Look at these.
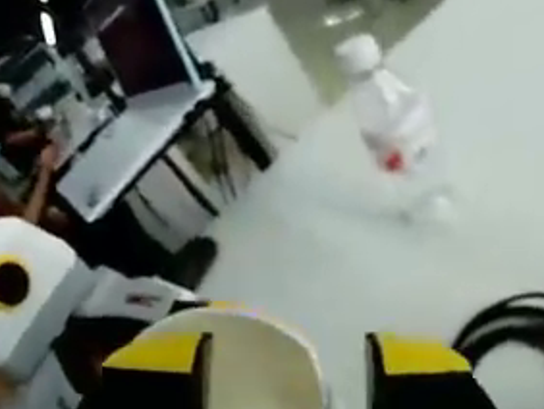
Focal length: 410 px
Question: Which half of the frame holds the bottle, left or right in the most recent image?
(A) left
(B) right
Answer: B

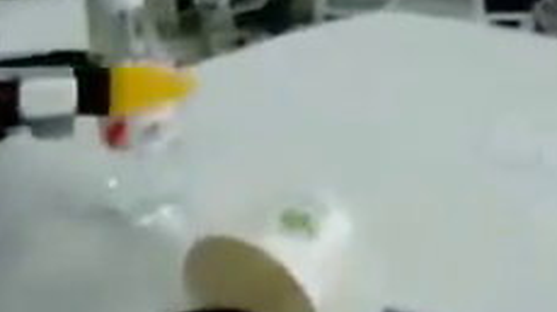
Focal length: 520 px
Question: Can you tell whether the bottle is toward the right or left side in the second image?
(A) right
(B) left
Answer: B

